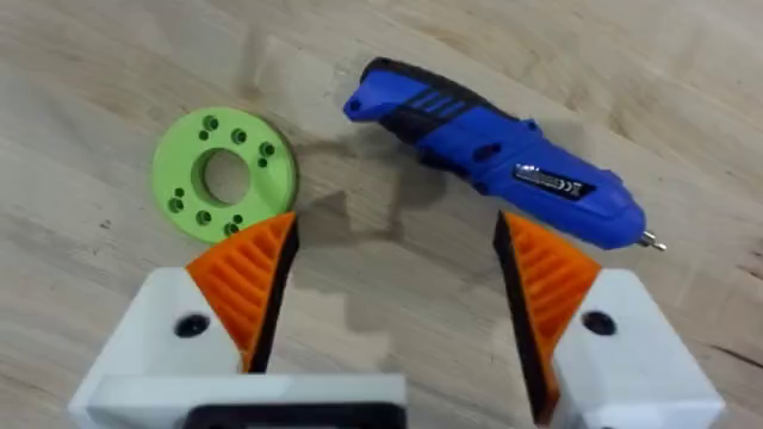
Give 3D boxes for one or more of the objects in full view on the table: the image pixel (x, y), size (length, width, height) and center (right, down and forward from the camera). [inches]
- green plastic ring: [179, 190]; [3.4, 3.0, 0.8]; [-3.9, -1.1, 11.0] in

